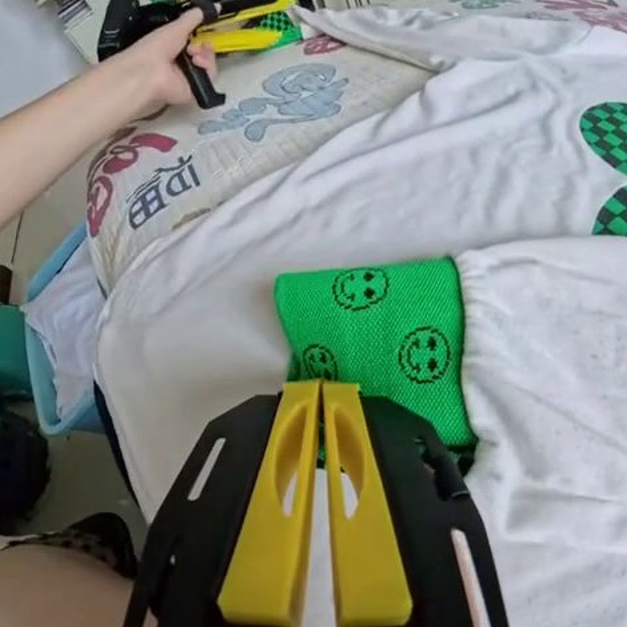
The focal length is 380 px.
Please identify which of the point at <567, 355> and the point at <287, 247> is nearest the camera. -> The point at <567, 355>
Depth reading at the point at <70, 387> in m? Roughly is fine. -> ~0.90 m
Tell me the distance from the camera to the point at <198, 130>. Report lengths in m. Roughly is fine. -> ~0.60 m
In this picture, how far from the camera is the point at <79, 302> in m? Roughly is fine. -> ~1.00 m
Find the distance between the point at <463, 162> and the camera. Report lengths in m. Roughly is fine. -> ~0.35 m
